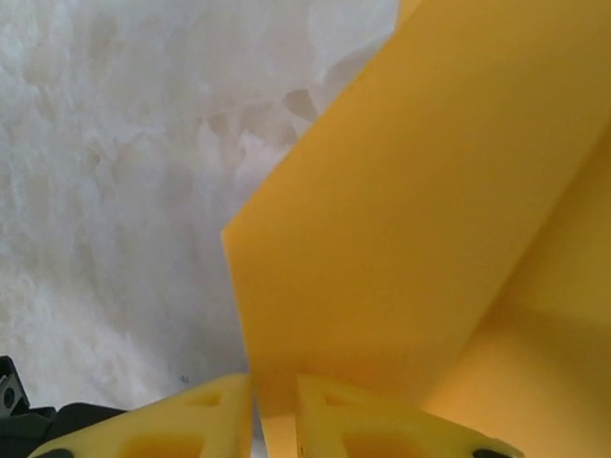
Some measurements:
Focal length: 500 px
Estimate the depth separation of the point at (43, 62) relative to the point at (325, 78).
The gap is 12.1 cm.
Estimate the depth separation of the point at (71, 263) relative to the point at (446, 315).
The gap is 16.3 cm.
Estimate the depth separation of the point at (52, 165) relative to the point at (337, 109).
The gap is 16.9 cm.
